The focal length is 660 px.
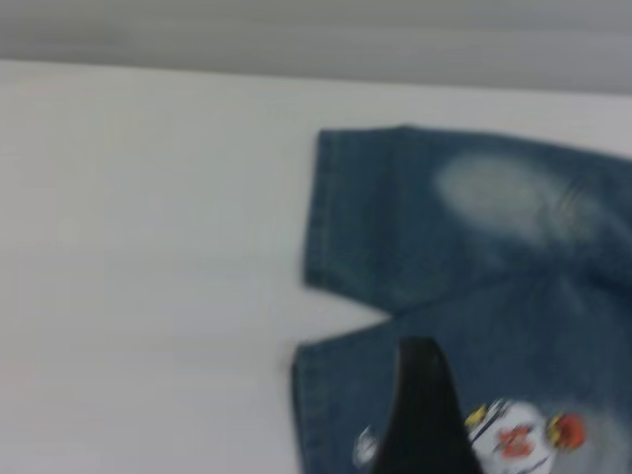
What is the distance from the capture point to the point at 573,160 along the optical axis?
0.679m

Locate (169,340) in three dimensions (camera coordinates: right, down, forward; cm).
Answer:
(-11.6, 8.2, 52.2)

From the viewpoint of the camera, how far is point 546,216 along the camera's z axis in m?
0.628

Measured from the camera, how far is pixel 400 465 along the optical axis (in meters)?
0.083

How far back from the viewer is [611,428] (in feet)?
1.692

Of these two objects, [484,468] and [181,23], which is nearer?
[484,468]

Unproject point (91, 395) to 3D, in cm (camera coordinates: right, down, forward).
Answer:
(-16.5, 11.6, 48.8)

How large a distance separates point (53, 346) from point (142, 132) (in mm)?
237

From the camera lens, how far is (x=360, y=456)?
18.76 inches

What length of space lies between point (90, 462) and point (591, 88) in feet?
2.331

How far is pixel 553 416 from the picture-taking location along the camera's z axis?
0.509m

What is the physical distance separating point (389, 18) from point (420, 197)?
23.2cm

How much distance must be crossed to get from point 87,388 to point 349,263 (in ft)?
0.768

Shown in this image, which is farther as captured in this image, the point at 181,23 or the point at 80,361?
the point at 181,23

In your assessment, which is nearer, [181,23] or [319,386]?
[319,386]

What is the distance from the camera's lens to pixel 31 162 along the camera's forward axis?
0.612 meters

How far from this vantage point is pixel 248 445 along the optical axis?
0.480m

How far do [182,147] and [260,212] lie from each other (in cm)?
10.9

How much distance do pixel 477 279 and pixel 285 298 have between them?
0.553 ft

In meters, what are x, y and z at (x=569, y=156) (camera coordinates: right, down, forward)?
(0.261, -0.083, 0.683)

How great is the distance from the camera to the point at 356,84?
2.388 ft
